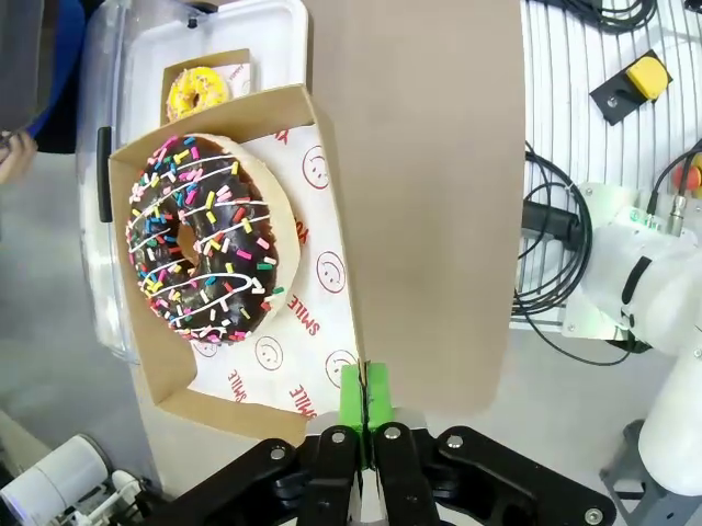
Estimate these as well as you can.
The image puts the point at <498, 335> at a depth of 455 mm.
The image puts the point at <517, 402> at a depth of 1333 mm.
The image puts the point at <122, 18> at a depth of 303 mm.
The image puts the point at <490, 139> at a depth of 410 mm.
The image puts the point at <462, 117> at a depth of 412 mm.
